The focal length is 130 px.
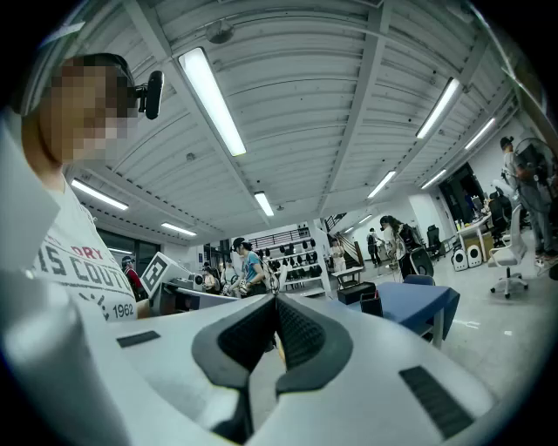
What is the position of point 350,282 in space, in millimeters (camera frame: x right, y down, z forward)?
(1733, 1346, 2872)

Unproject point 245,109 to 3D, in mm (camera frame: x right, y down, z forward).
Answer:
(-400, -1409, 1234)

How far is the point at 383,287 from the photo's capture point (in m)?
0.779

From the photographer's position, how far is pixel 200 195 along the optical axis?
2561 mm

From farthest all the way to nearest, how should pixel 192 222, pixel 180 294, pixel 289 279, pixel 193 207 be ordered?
pixel 289 279, pixel 192 222, pixel 193 207, pixel 180 294

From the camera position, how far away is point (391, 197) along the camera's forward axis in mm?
4044

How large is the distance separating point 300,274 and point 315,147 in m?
3.276

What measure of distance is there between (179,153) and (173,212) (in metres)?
1.682

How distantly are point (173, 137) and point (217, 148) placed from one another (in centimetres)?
66.1

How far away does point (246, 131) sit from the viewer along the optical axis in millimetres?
1541

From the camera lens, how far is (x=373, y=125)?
62.53 inches

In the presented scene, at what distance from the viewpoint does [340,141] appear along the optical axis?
1.935 m

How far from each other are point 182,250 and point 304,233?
4.182 meters

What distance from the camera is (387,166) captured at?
106.96 inches

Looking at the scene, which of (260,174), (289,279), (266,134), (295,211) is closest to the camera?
(266,134)

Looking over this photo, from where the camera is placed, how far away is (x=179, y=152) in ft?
4.921

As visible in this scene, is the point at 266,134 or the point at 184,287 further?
the point at 266,134

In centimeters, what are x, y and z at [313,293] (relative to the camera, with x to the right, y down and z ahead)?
(98.2, 190.3, 349.4)

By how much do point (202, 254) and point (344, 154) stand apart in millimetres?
4941

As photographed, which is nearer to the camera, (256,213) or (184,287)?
(184,287)

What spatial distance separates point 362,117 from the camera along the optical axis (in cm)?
130.2

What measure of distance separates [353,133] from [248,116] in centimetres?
151.7

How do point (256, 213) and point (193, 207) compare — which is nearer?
point (193, 207)
